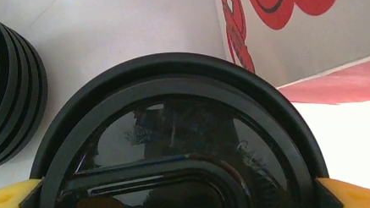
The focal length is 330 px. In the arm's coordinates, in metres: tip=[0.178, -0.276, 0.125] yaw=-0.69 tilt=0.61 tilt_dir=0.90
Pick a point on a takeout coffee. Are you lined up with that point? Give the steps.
Takeout coffee: at (175, 150)
Spot straight below the gripper: (179, 196)
Error right in the picture ≈ -0.001 m
Error up in the picture ≈ 0.014 m
Picture right, in the arm's axes = (cos(yaw), sin(yaw)) = (cos(-0.69), sin(-0.69)) = (0.771, -0.637)
Picture up, in the arm's axes = (-sin(yaw), cos(yaw)) = (0.637, 0.771)
Move = error right × picture right + error up × picture up = -0.001 × (0.771, -0.637) + 0.014 × (0.637, 0.771) = (0.008, 0.011) m
New position = tip + move = (0.178, -0.276) + (0.008, 0.011) = (0.186, -0.265) m
Length of the move = √(0.008² + 0.011²) = 0.014 m
Lined up (within 0.02 m)? 0.014 < 0.02, so yes
